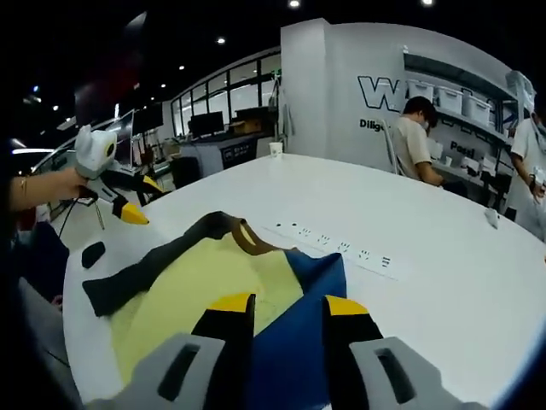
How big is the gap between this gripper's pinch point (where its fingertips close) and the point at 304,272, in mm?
122

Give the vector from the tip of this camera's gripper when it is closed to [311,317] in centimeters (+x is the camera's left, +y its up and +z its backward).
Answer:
(-2.1, -5.8, -4.4)

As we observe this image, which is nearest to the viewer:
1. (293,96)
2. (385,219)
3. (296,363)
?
(296,363)

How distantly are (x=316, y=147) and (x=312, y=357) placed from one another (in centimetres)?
248.3

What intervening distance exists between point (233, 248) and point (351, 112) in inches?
98.08

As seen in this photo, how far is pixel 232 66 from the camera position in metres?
3.17

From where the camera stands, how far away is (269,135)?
2390mm

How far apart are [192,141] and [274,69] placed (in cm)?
216.9

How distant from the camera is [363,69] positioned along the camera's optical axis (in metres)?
1.66

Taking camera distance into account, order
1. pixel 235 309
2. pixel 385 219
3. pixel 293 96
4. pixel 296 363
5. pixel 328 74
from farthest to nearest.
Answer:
pixel 293 96 > pixel 328 74 > pixel 385 219 > pixel 296 363 > pixel 235 309

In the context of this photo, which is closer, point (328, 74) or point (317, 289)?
point (317, 289)

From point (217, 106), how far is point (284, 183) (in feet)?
15.06

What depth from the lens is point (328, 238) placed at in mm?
345

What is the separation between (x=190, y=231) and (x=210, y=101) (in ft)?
16.79

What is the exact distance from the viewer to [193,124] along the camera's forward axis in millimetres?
2301

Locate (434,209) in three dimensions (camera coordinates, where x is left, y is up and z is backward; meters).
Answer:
(-0.486, 0.011, -0.425)

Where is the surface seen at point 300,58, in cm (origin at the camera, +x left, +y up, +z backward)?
(-25.5, 215.9, -182.2)

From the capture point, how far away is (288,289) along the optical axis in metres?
0.23

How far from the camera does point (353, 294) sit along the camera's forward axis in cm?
23.0

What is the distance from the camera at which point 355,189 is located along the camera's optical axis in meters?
0.55

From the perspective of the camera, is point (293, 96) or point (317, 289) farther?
point (293, 96)

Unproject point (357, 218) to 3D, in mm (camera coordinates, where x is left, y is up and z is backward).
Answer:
(-177, -12, -403)

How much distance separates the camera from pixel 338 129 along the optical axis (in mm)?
2264

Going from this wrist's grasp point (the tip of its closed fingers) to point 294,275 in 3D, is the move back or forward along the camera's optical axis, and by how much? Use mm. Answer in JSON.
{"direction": "forward", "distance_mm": 119}

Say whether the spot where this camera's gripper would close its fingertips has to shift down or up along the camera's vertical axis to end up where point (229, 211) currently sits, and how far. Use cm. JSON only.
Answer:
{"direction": "up", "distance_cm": 6.0}

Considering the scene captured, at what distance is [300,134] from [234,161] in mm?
1001

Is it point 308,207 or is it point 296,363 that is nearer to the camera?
point 296,363
